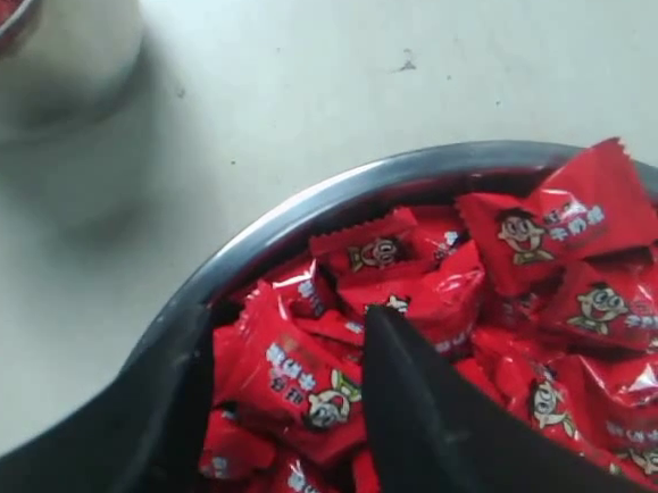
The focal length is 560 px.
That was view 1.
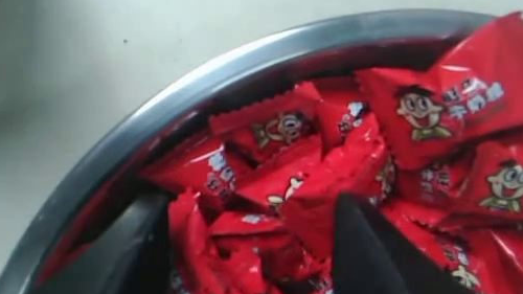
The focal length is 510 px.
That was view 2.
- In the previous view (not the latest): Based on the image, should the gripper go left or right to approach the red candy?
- Right.
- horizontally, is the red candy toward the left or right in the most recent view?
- Right.
